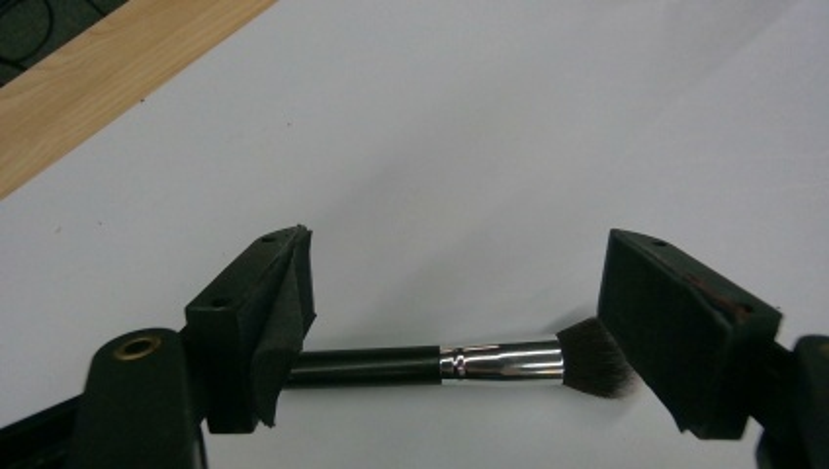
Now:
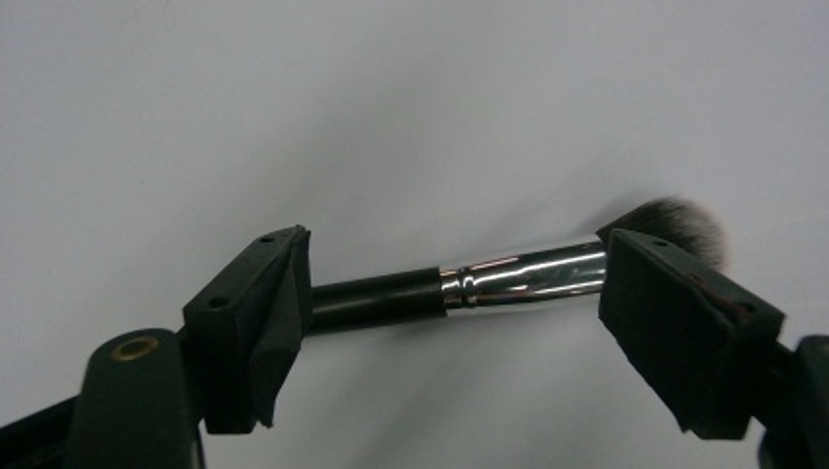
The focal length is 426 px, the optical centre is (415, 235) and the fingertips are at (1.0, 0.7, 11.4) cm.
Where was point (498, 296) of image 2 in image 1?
[481, 373]
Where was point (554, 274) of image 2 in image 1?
[523, 361]
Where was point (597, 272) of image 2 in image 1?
[553, 364]
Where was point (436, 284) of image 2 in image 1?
[436, 358]
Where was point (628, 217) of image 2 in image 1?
[578, 326]
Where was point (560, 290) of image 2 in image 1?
[527, 372]
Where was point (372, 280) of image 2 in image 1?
[384, 350]
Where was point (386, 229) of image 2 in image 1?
[400, 315]
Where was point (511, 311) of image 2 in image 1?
[490, 386]
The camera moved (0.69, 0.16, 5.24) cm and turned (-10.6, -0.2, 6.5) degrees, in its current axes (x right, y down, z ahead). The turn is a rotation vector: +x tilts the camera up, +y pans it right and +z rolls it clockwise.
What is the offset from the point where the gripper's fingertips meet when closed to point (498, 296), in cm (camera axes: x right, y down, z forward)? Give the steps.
Match in image 1: (481, 373)
Lens distortion: small
Corrected for the turn = (481, 373) rotated by (10.6, 0.2, -6.5) degrees = (490, 282)
Disparity in y = 282 - 296 = -14 px
Pixels from centre = 282 - 235 = 47 px
Depth = (focal length × move down - pixels from centre × move ahead) / disparity = (426 × 0.16 - 47 × 5.24) / (-14) = (68.16 - 246.28) / (-14) = -178.12 / (-14) = 12.7 cm
Right of the camera = (x - centre x) × depth / focal length = (498 - 415) × 12.7 / 426 = 2.5 cm
Down from the camera = (y - centre y) × depth / focal length = (296 - 235) × 12.7 / 426 = 1.8 cm
Offset = (right, down, depth) - fingertips = (2.5, 1.8, 12.7) - (1.0, 0.7, 11.4) = (1.5, 1.1, 1.3) cm
Between the fingers? maybe
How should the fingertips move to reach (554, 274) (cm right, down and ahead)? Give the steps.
Match in image 1: (523, 361)
Lens distortion: small
Corrected for the turn = (523, 361) rotated by (10.6, 0.2, -6.5) degrees = (530, 267)
Disparity in x = 530 - 554 = -24 px
Pixels from centre = 530 - 415 = 115 px
Depth = (focal length × move right - pixels from centre × move ahead) / disparity = (426 × 0.69 - 115 × 5.24) / (-24) = (293.94 - 602.6) / (-24) = -308.66 / (-24) = 12.9 cm
Right of the camera = (x - centre x) × depth / focal length = (554 - 415) × 12.9 / 426 = 4.2 cm
Down from the camera = (y - centre y) × depth / focal length = (274 - 235) × 12.9 / 426 = 1.2 cm
Offset = (right, down, depth) - fingertips = (4.2, 1.2, 12.9) - (1.0, 0.7, 11.4) = (3.2, 0.5, 1.5) cm
Between the fingers? maybe
